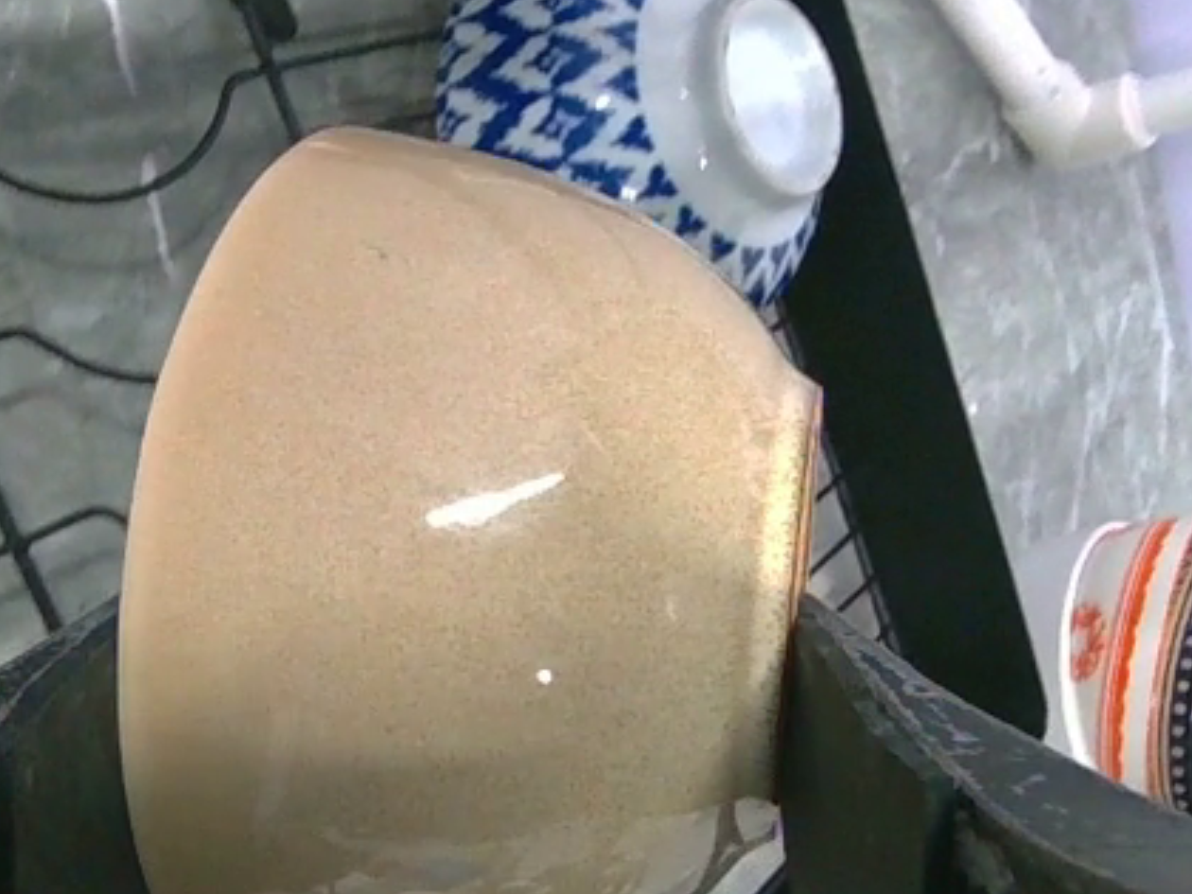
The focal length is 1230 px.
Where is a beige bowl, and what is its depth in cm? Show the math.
Pixel: (466, 566)
Edges: (131, 534), (789, 625)
Size in pixels = √((789 - 131)² + (625 - 534)²) = 664 px
Physical size ≈ 6.6 cm
Depth = focal length × physical size / size in pixels = 1230 × 6.6 / 664 = 12.2 cm
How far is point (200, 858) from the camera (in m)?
0.118
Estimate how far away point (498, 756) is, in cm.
11.6
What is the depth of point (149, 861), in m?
0.120
